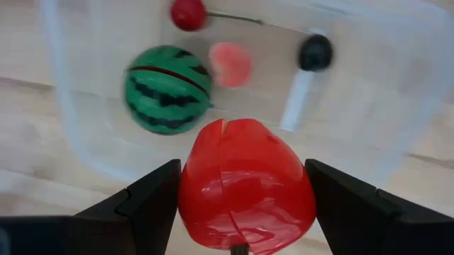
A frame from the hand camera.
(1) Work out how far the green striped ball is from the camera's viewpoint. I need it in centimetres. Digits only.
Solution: 13.6
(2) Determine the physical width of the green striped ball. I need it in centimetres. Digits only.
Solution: 5.4
